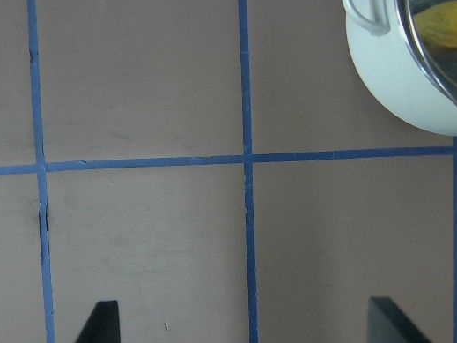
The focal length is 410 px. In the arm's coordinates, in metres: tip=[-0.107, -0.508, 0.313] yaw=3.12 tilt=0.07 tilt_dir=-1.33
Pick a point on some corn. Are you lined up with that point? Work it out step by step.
Corn: at (455, 24)
Where the gripper would land: (224, 202)
Error right in the picture ~ 0.210 m
Error up in the picture ~ 0.175 m
Picture right, in the arm's axes = (cos(yaw), sin(yaw)) = (cos(3.12), sin(3.12)) = (-1.000, 0.022)
Picture up, in the arm's axes = (-sin(yaw), cos(yaw)) = (-0.022, -1.000)
Move = error right * picture right + error up * picture up = 0.210 * (-1.000, 0.022) + 0.175 * (-0.022, -1.000) = (-0.214, -0.170) m
Target = tip + move = (-0.107, -0.508) + (-0.214, -0.170) = (-0.321, -0.678) m
Distance to move = sqrt((-0.214)**2 + (-0.170)**2) = 0.273 m
Lined up (within 0.02 m)? 0.273 >= 0.02, so no
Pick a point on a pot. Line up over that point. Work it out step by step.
Pot: at (431, 85)
Where the gripper would land: (224, 202)
Error right in the picture ~ 0.168 m
Error up in the picture ~ 0.114 m
Picture right, in the arm's axes = (cos(yaw), sin(yaw)) = (cos(3.12), sin(3.12)) = (-1.000, 0.022)
Picture up, in the arm's axes = (-sin(yaw), cos(yaw)) = (-0.022, -1.000)
Move = error right * picture right + error up * picture up = 0.168 * (-1.000, 0.022) + 0.114 * (-0.022, -1.000) = (-0.171, -0.110) m
Target = tip + move = (-0.107, -0.508) + (-0.171, -0.110) = (-0.278, -0.618) m
Distance to move = sqrt((-0.171)**2 + (-0.110)**2) = 0.203 m
Lined up before moving (within 0.02 m)? 0.203 >= 0.02, so no
